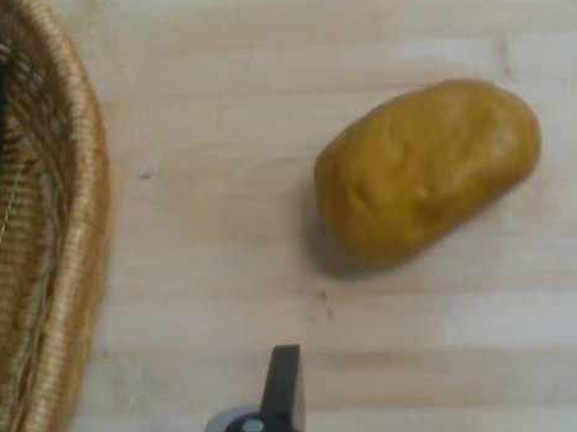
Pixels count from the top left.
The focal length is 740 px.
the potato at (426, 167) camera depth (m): 0.270
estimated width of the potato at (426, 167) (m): 0.054
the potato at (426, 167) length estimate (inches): 3.5
